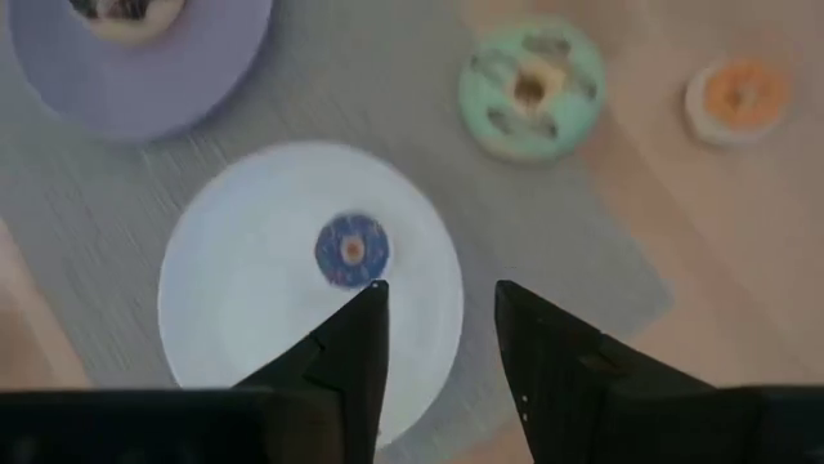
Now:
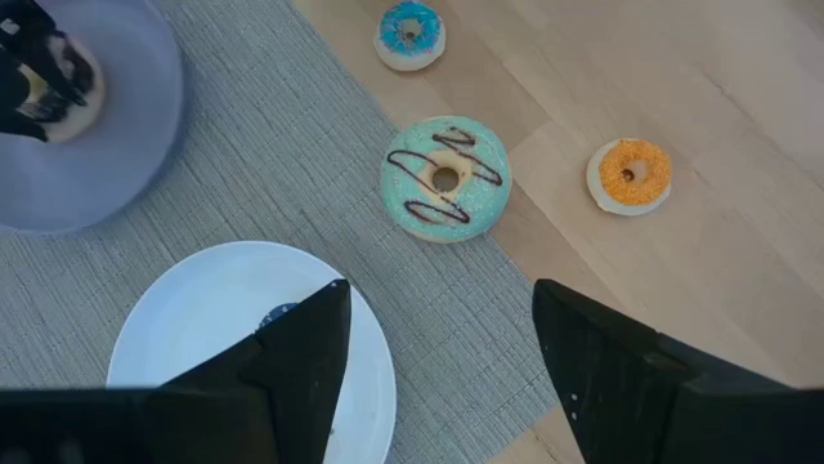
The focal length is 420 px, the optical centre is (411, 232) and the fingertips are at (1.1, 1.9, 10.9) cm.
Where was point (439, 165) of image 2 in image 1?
[525, 77]
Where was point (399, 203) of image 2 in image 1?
[479, 113]
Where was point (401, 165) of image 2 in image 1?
[484, 74]
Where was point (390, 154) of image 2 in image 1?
[474, 61]
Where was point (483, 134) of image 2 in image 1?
[580, 42]
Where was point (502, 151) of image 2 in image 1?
[599, 62]
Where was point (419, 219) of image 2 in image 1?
[499, 131]
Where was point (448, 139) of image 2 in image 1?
[540, 48]
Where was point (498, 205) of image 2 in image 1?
[586, 122]
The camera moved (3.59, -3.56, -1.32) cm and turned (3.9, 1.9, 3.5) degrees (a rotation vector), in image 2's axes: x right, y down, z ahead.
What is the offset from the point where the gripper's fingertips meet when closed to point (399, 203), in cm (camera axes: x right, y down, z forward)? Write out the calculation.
Same point in image 1: (479, 113)
Lens distortion: small
Corrected for the turn = (479, 113) rotated by (-3.9, -1.9, -3.5) degrees = (457, 140)
Disparity in y = 140 − 203 = -63 px
Pixels from centre = 140 − 232 = -92 px
Depth = (focal length × move down − pixels from centre × move ahead) ÷ disparity = (420 × (-3.56) − (-92) × (-1.32)) ÷ (-63) = (-1495.2 − 121.44) ÷ (-63) = -1616.64 ÷ (-63) = 25.7 cm
Right of the camera = (x − centre x) × depth ÷ focal length = (399 − 411) × 25.7 ÷ 420 = -0.7 cm
Down from the camera = (y − centre y) × depth ÷ focal length = (203 − 232) × 25.7 ÷ 420 = -1.8 cm
From the fingertips = (right, down, depth) − fingertips = (-0.7, -1.8, 25.7) − (1.1, 1.9, 10.9) = (-1.8, -3.7, 14.8) cm
Between the fingers? no
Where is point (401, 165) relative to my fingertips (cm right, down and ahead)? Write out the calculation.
Same point in image 1: (484, 74)
Lens distortion: small
Corrected for the turn = (484, 74) rotated by (-3.9, -1.9, -3.5) degrees = (460, 103)
Disparity in y = 103 − 165 = -62 px
Pixels from centre = 103 − 232 = -129 px
Depth = (focal length × move down − pixels from centre × move ahead) ÷ disparity = (420 × (-3.56) − (-129) × (-1.32)) ÷ (-62) = (-1495.2 − 170.28) ÷ (-62) = -1665.48 ÷ (-62) = 26.9 cm
Right of the camera = (x − centre x) × depth ÷ focal length = (401 − 411) × 26.9 ÷ 420 = -0.6 cm
Down from the camera = (y − centre y) × depth ÷ focal length = (165 − 232) × 26.9 ÷ 420 = -4.3 cm
From the fingertips = (right, down, depth) − fingertips = (-0.6, -4.3, 26.9) − (1.1, 1.9, 10.9) = (-1.7, -6.2, 16.0) cm
Between the fingers? no
